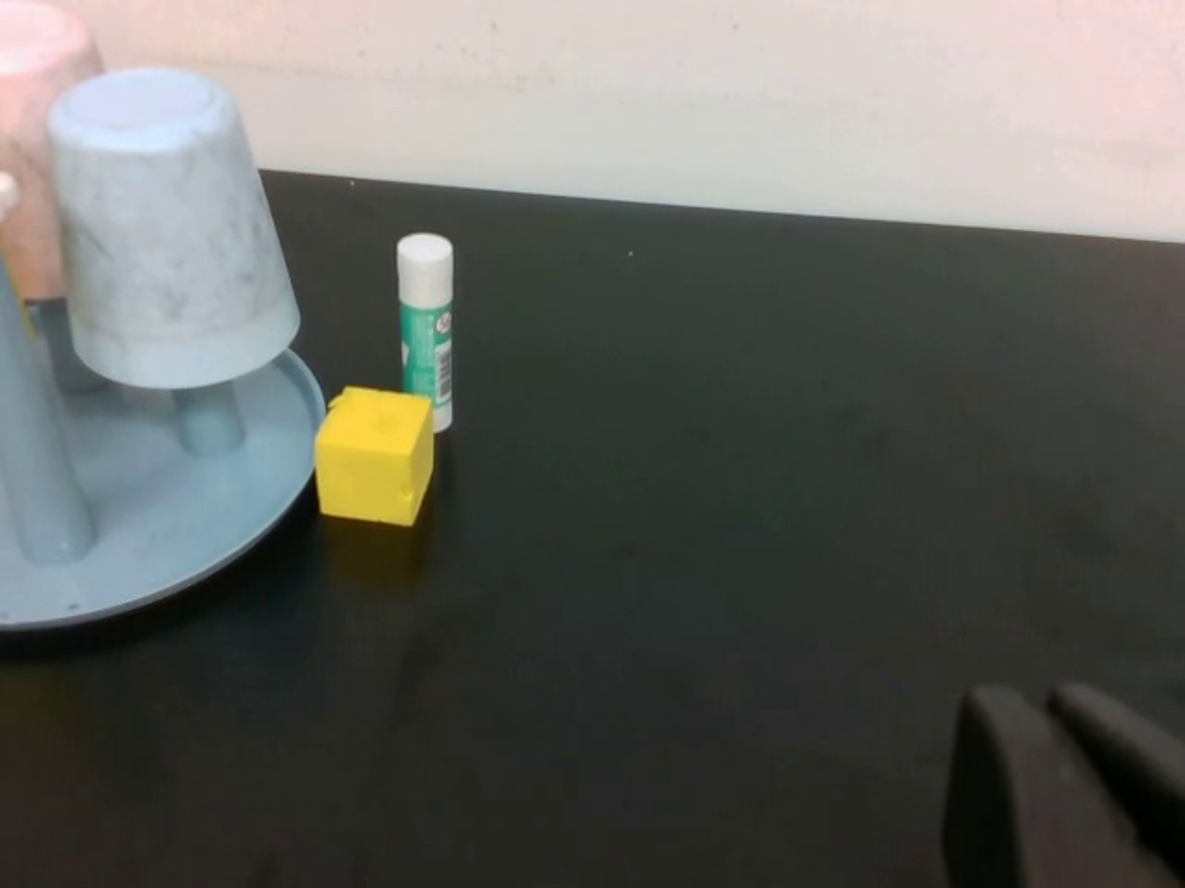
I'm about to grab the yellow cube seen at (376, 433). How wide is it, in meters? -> about 0.039 meters
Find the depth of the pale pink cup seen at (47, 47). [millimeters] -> about 310 millimeters
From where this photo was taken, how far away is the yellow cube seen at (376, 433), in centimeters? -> about 34.3 centimeters
